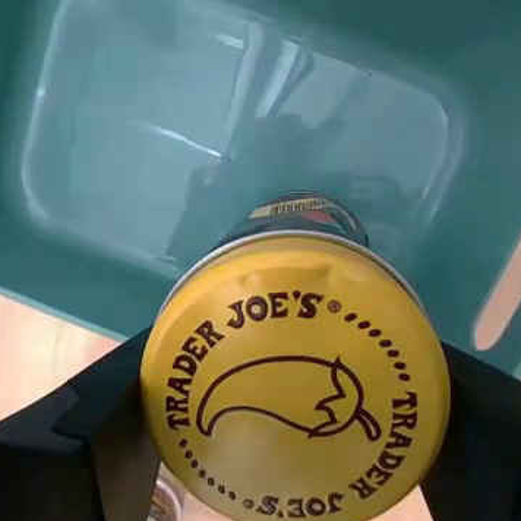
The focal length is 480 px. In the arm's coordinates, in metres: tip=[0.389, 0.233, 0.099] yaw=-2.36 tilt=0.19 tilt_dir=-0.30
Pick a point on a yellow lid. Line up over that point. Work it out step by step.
Yellow lid: pixel (293, 382)
Going straight down, the gripper lands at: (278, 350)
Gap right in the picture ≈ 0.002 m
Gap up in the picture ≈ 0.011 m (measured in the arm's xy plane; from this camera angle, the point appears below the landing spot)
Picture right, in the arm's axes = (cos(yaw), sin(yaw)) = (cos(-2.36), sin(-2.36)) = (-0.710, -0.704)
Picture up, in the arm's axes = (-sin(yaw), cos(yaw)) = (0.704, -0.710)
Move = gap right × picture right + gap up × picture up = 0.002 × (-0.710, -0.704) + 0.011 × (0.704, -0.710) = (0.006, -0.009) m
Target = tip + move = (0.389, 0.233) + (0.006, -0.009) = (0.395, 0.224) m
Distance to move = √(0.006² + (-0.009)²) = 0.011 m
Lined up to begin with (within 0.02 m)? 0.011 < 0.02, so yes
